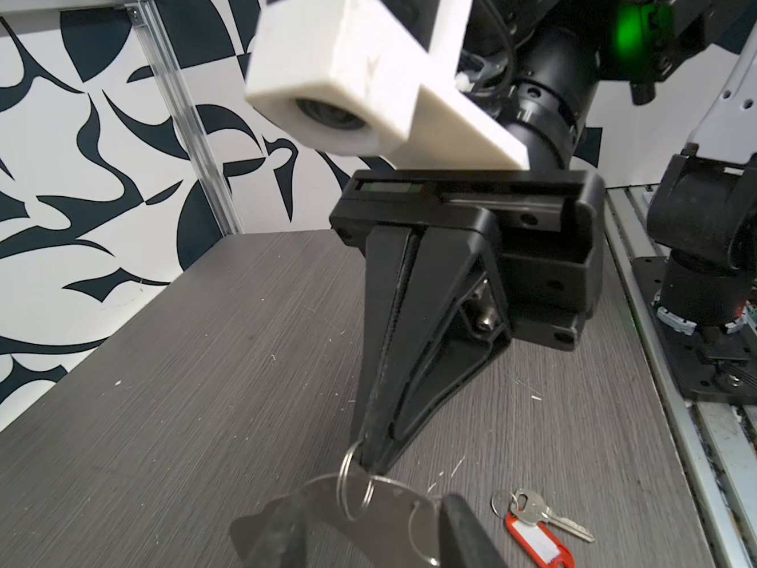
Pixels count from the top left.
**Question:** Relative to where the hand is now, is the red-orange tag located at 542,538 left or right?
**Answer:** right

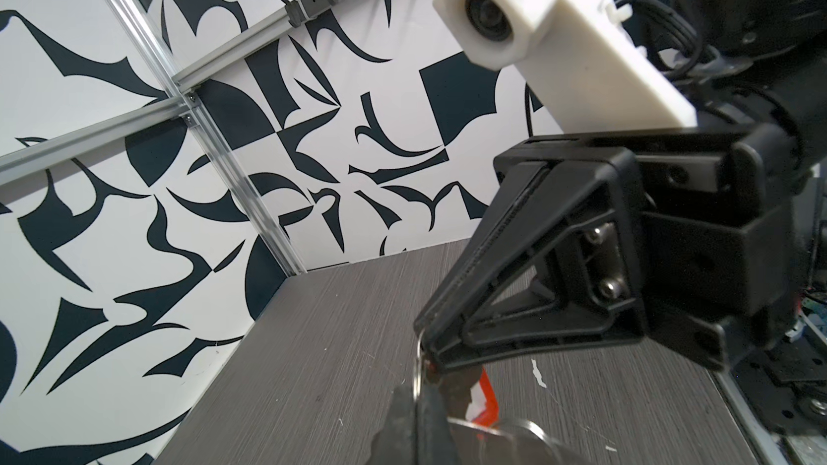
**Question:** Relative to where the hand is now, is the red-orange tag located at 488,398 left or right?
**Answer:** right

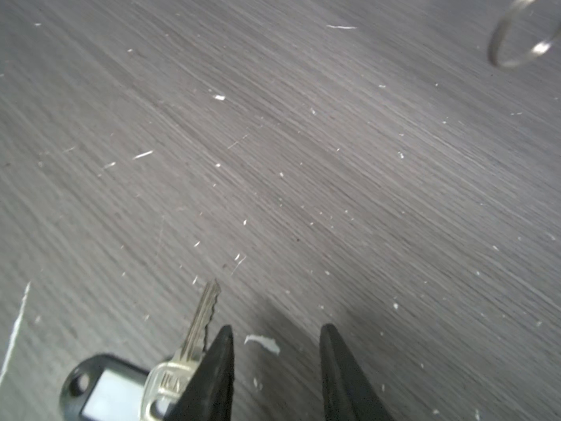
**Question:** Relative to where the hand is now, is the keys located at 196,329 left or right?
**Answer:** left

